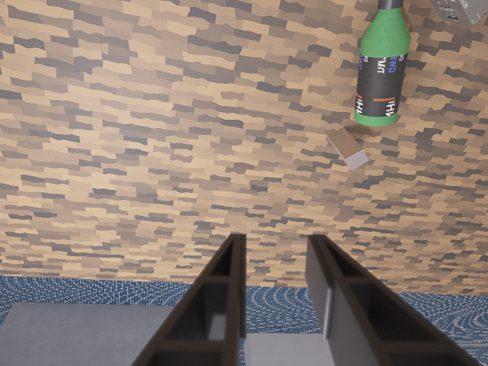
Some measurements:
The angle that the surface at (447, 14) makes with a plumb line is 0 degrees.
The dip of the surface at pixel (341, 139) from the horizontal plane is 90 degrees.
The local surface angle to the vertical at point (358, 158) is 90 degrees.
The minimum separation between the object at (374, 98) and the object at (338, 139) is 0.024 metres.
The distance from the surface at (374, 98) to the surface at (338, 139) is 0.088 metres.
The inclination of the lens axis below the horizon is 55 degrees.
